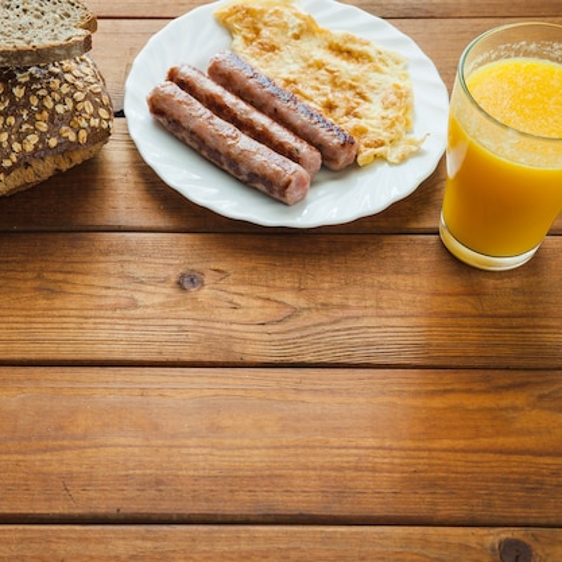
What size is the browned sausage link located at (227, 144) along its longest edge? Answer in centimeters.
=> 11.6 centimeters
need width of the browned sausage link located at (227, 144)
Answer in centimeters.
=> 2.6 centimeters
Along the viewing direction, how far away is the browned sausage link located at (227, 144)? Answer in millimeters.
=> 798 millimeters
